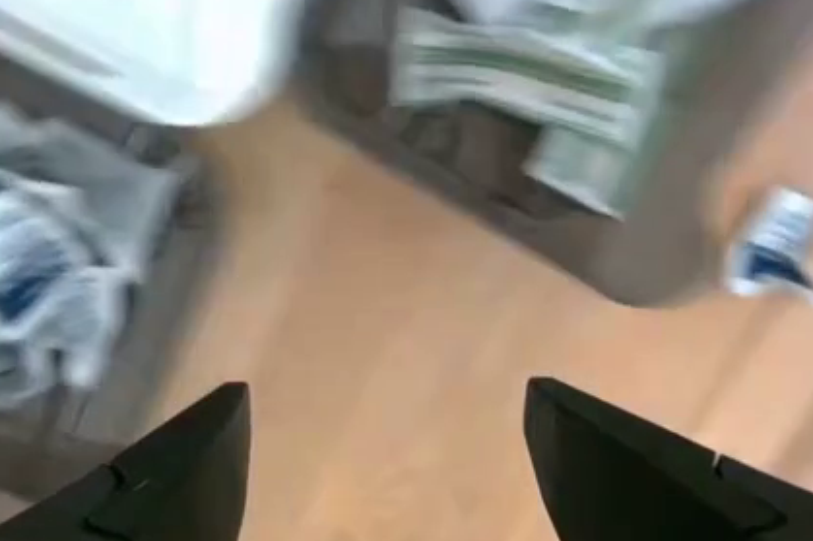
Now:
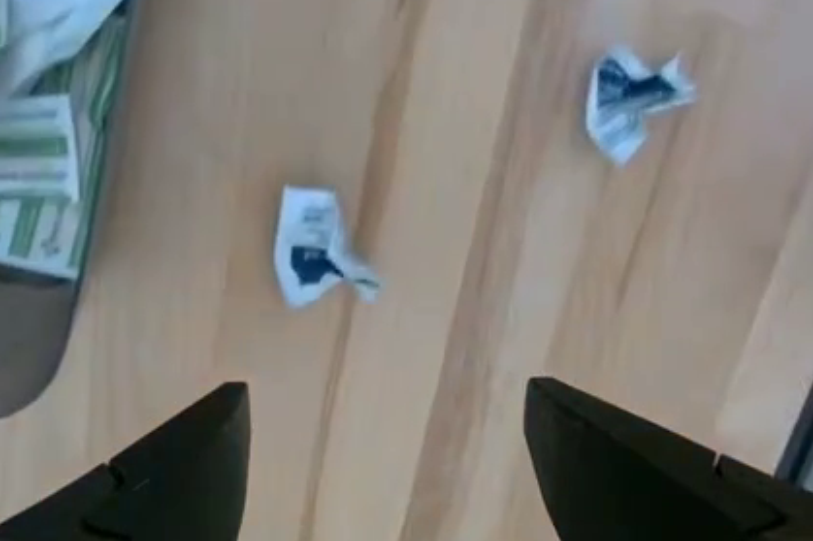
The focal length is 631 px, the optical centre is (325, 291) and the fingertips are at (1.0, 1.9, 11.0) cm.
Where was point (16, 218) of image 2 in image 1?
[568, 147]
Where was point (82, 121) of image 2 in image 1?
[659, 84]
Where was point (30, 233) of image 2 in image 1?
[574, 163]
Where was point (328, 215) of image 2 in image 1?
[802, 224]
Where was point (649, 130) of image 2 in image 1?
out of view
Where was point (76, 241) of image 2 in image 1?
[618, 184]
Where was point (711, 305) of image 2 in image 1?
out of view
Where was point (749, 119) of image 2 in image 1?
out of view
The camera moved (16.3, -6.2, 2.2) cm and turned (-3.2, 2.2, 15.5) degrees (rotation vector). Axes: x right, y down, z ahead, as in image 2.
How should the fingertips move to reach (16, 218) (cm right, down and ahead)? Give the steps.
Same point in image 1: (568, 147)
Lens distortion: small
Corrected for the turn = (568, 147) rotated by (3.2, -2.2, -15.5) degrees = (493, 55)
Disparity in x = 493 - 16 = 477 px
Pixels from centre = 493 - 325 = 168 px
Depth = (focal length * move right - pixels from centre * move ahead) / disparity = (631 * 16.3 - 168 * 2.2) / 477 = (10285.3 - 369.6) / 477 = 9915.7 / 477 = 20.8 cm
Right of the camera = (x - centre x) * depth / focal length = (16 - 325) * 20.8 / 631 = -10.2 cm
Down from the camera = (y - centre y) * depth / focal length = (218 - 291) * 20.8 / 631 = -2.4 cm
Offset = (right, down, depth) - fingertips = (-10.2, -2.4, 20.8) - (1.0, 1.9, 11.0) = (-11.2, -4.3, 9.8) cm
Would the fingertips close on that exact spot? no
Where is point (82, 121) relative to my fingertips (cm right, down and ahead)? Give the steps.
Same point in image 1: (659, 84)
Lens distortion: small
Corrected for the turn = (659, 84) rotated by (3.2, -2.2, -15.5) degrees = (564, -31)
Disparity in x = 564 - 82 = 482 px
Pixels from centre = 564 - 325 = 239 px
Depth = (focal length * move right - pixels from centre * move ahead) / disparity = (631 * 16.3 - 239 * 2.2) / 482 = (10285.3 - 525.8) / 482 = 9759.5 / 482 = 20.2 cm
Right of the camera = (x - centre x) * depth / focal length = (82 - 325) * 20.2 / 631 = -7.8 cm
Down from the camera = (y - centre y) * depth / focal length = (121 - 291) * 20.2 / 631 = -5.4 cm
Offset = (right, down, depth) - fingertips = (-7.8, -5.4, 20.2) - (1.0, 1.9, 11.0) = (-8.8, -7.3, 9.2) cm
Would the fingertips close on that exact spot? no
